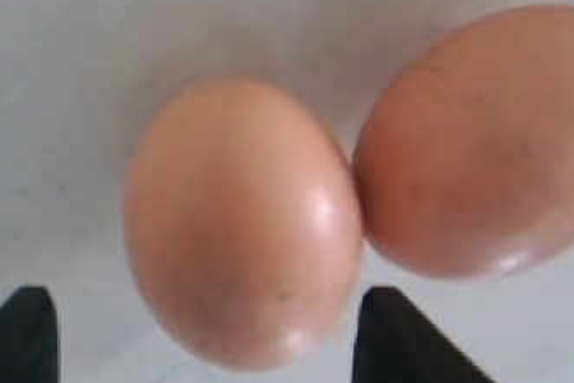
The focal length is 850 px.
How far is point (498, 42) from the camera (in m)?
0.147
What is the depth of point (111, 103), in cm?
17.0
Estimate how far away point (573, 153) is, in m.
0.141
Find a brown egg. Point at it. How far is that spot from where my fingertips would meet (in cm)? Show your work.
Where the fingertips would meet: at (215, 348), depth: about 12.0 cm
Brown egg: at (508, 139), depth: about 14.1 cm
Ahead = object depth - fingertip depth = 14.1 - 12.0 = 2.1 cm
Right of the fingertips: about 4.8 cm
Down from the fingertips: about -2.9 cm
Distance = sqrt(ahead^2 + right^2 + down^2) = sqrt(2.1^2 + 4.8^2 + (-2.9)^2) = 6.0 cm
